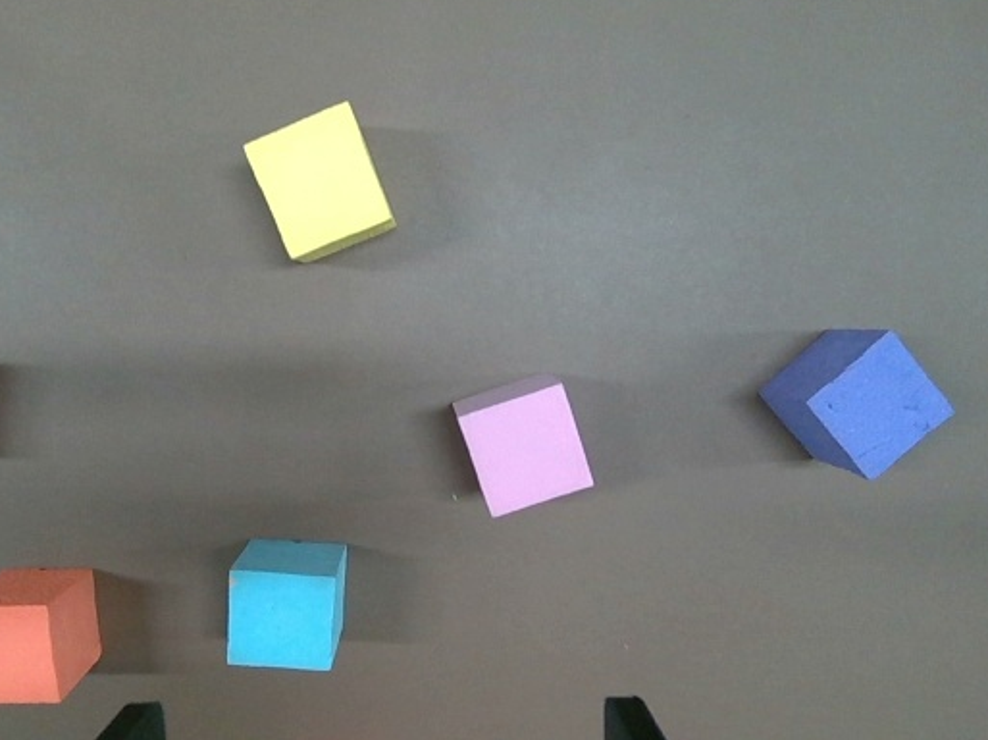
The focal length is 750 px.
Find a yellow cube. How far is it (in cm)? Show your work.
Pixel: (312, 168)
Endpoints: (295, 122), (345, 247)
Size in the image = √((345 − 295)² + (247 − 122)²) = 135 px
Actual size ≈ 6.7 cm
Depth = focal length × actual size / size in the image = 750 × 6.7 / 135 = 37.2 cm
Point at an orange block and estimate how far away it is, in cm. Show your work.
Pixel: (27, 636)
Endpoints: (25, 569), (25, 702)
Size in the image = 702 − 569 = 133 px
Actual size ≈ 8.2 cm
Depth = focal length × actual size / size in the image = 750 × 8.2 / 133 = 46.2 cm
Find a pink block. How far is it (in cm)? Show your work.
Pixel: (519, 428)
Endpoints: (473, 461), (577, 426)
Size in the image = √((577 − 473)² + (461 − 426)²) = 110 px
Actual size ≈ 5.9 cm
Depth = focal length × actual size / size in the image = 750 × 5.9 / 110 = 40.2 cm
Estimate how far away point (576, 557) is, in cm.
48.1
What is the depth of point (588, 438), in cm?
46.8
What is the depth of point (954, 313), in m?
0.454
